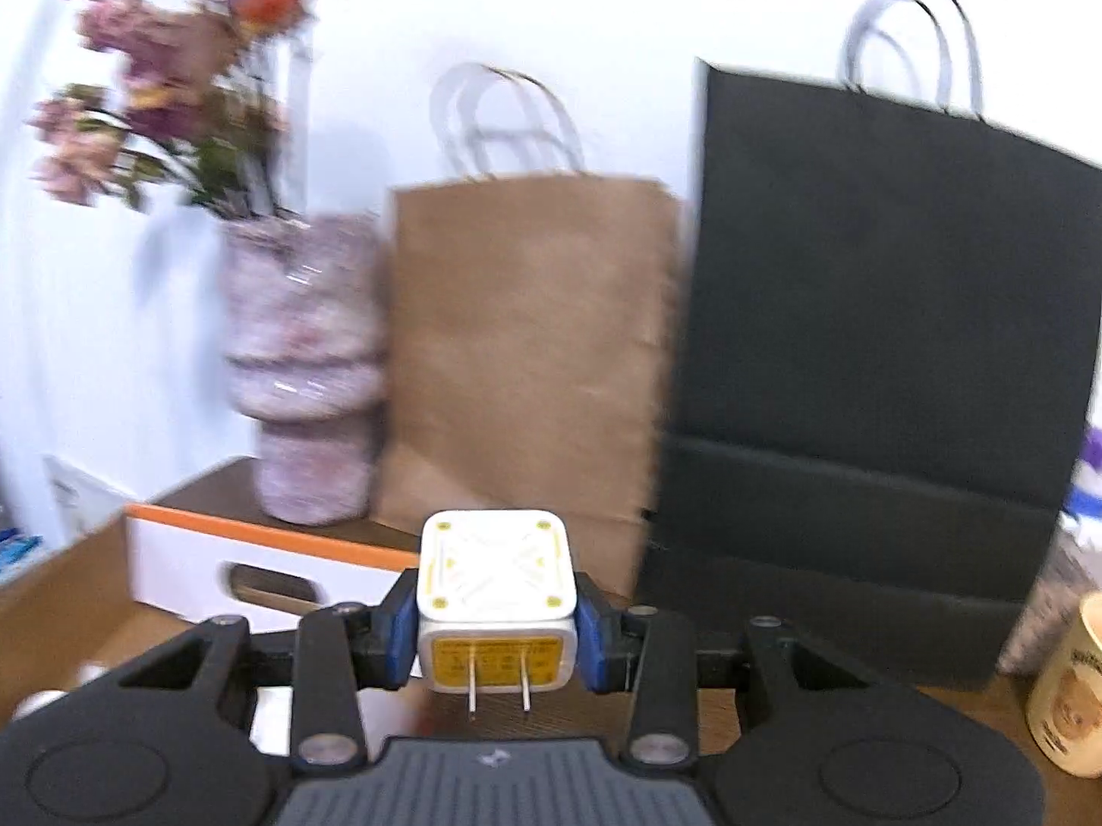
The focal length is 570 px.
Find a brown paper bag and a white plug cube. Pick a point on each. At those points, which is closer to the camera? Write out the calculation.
Brown paper bag: pixel (530, 321), depth ≈ 35.7 cm
White plug cube: pixel (496, 575), depth ≈ 12.5 cm
Depths: 12.5 < 35.7
Closer to the camera: white plug cube
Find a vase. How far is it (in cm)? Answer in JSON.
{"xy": [303, 284], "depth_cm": 36.3}
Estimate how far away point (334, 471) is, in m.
0.435
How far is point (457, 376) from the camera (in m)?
0.393
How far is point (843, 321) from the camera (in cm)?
24.1
